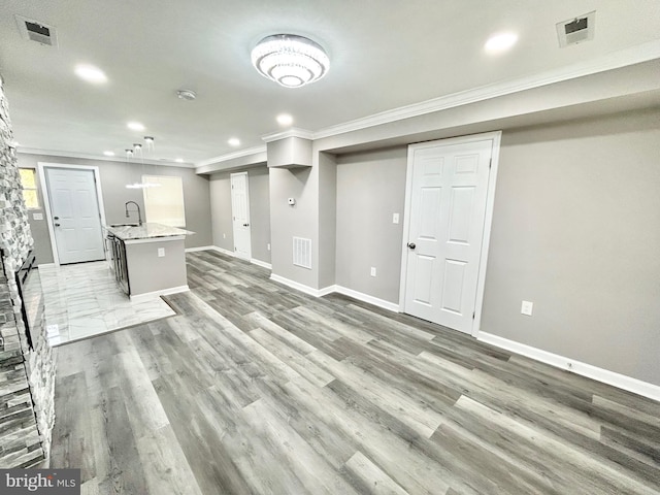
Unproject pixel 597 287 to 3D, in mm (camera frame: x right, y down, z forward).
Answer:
(2286, 339, 2254)

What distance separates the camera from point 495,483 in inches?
56.6

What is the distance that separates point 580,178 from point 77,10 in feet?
12.0

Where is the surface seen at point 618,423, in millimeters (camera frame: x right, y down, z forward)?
(2008, 1225, 1838)

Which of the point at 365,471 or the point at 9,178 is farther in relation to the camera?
the point at 9,178

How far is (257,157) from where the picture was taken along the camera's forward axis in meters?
5.05

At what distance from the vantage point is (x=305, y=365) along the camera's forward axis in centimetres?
243

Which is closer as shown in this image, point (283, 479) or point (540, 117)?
point (283, 479)

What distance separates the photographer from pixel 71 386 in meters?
2.11

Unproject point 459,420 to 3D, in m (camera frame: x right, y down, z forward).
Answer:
(0.91, 1.21, 1.85)

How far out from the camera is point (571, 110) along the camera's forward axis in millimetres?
2055

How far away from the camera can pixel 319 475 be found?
1.46 metres

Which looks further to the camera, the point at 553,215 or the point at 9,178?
the point at 553,215

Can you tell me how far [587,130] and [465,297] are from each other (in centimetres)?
185

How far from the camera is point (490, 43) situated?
1652 mm

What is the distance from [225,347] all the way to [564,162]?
363 centimetres

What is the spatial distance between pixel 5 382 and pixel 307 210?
11.0 feet

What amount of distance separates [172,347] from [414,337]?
2.56 m

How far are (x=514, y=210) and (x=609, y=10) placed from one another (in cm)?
157

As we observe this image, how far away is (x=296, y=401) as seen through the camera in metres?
2.00

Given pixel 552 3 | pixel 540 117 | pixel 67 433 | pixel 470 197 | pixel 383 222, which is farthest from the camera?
pixel 383 222

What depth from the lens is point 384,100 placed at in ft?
8.46

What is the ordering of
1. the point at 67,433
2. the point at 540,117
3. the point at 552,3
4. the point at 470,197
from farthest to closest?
the point at 470,197 → the point at 540,117 → the point at 67,433 → the point at 552,3
